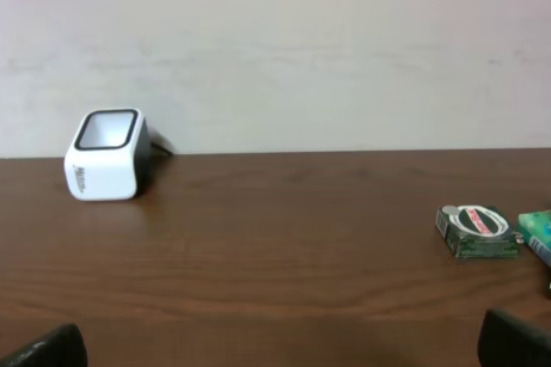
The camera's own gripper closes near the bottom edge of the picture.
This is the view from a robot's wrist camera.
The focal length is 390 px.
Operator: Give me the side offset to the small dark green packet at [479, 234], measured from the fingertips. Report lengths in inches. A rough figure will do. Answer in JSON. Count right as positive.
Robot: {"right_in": 8}
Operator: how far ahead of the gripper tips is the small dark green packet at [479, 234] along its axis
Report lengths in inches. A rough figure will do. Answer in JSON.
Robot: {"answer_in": 10}
